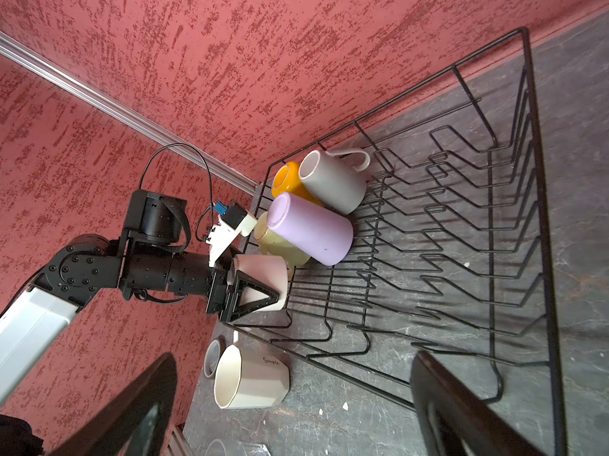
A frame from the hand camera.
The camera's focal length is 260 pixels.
In camera coordinates, the spot at pixel (180, 390) has a depth of 29 inches.
The camera sees the spot at pixel (388, 374) at a depth of 13 inches.
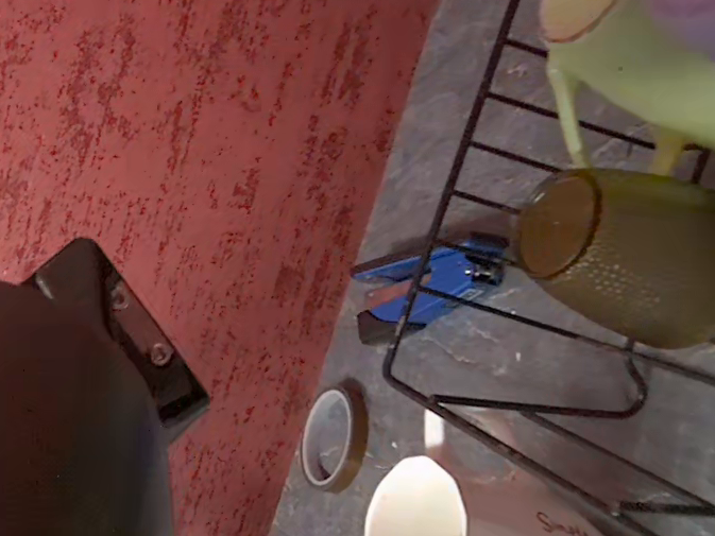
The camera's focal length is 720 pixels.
In camera coordinates, the spot at pixel (71, 180) has a depth of 26 inches.
The camera sees the spot at pixel (81, 109) at a depth of 26 inches.
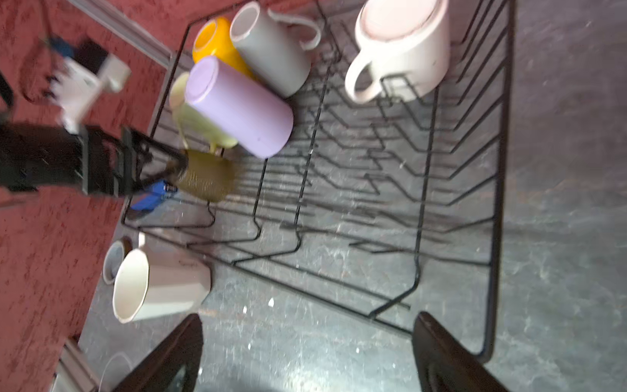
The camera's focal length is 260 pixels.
In camera coordinates, the spot at pixel (544, 145) has a depth of 10 inches.
The camera sees the spot at pixel (497, 343) at a depth of 9 inches.
